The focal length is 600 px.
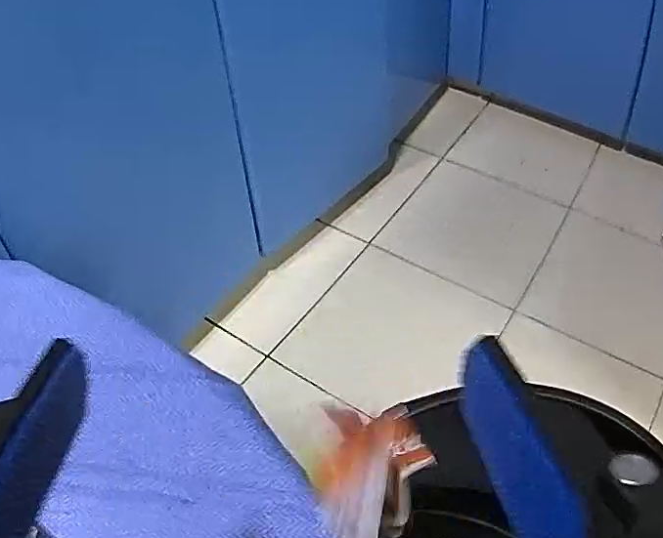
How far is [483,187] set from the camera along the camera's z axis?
4.028 ft

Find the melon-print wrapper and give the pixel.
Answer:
[362, 491]

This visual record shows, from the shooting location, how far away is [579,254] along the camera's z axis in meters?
1.089

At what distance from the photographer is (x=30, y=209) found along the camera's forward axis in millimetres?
599

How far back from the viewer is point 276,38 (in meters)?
0.819

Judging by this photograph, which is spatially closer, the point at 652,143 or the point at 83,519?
the point at 83,519

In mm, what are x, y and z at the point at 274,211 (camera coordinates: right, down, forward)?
(-96, -97, 1015)

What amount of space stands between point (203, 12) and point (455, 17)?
815 millimetres

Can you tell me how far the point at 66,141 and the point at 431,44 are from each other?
92.4cm

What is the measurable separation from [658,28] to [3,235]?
1197 mm

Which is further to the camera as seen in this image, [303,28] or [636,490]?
[303,28]

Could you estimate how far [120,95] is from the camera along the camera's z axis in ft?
2.086

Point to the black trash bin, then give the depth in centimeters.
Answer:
(464, 505), 41.3 centimeters

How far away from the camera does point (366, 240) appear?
3.739ft

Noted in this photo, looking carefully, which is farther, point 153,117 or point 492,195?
point 492,195

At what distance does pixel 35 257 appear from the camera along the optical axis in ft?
2.075

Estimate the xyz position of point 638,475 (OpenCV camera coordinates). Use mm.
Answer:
(45, 31, 77)

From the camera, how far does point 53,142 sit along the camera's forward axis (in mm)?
587

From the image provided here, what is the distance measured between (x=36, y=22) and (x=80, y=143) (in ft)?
0.505
